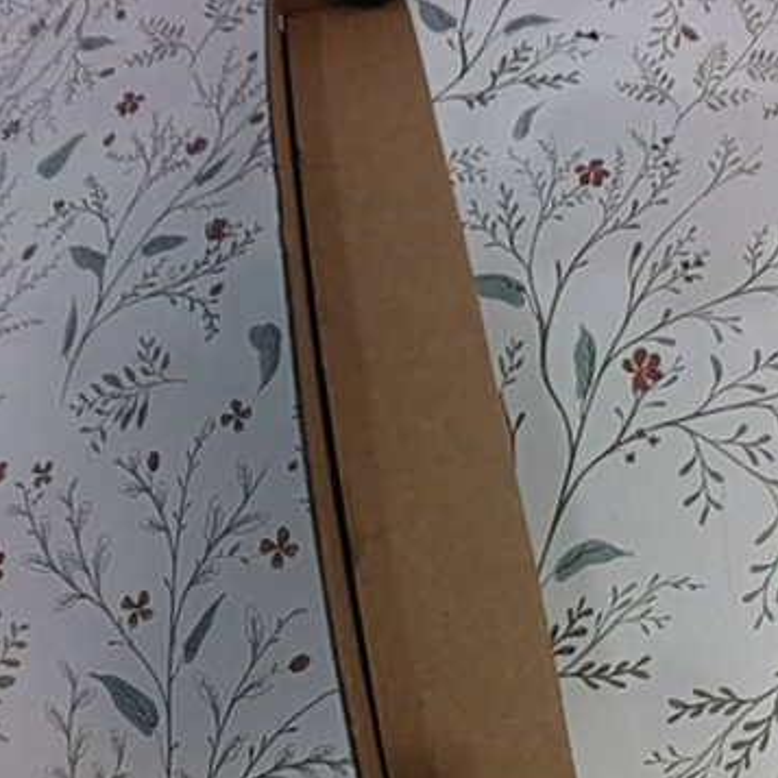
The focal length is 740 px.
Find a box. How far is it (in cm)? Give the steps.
Pixel: (441, 639)
Endpoints: (309, 478), (508, 442)
Size in the image = sqrt((508 - 309)**2 + (478 - 442)**2) = 202 px
Physical size ~ 3.4 cm
Distance from the camera = focal length * physical size / size in the image = 740 * 3.4 / 202 = 12.5 cm
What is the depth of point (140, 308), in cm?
29.5
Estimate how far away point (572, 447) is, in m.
0.258
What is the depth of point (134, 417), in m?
0.283
